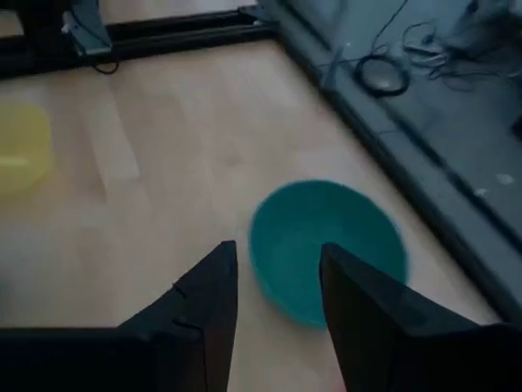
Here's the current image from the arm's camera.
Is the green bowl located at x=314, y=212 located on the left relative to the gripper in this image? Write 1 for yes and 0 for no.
0
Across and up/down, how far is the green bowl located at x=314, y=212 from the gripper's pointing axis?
right 6.9 cm; down 9.6 cm
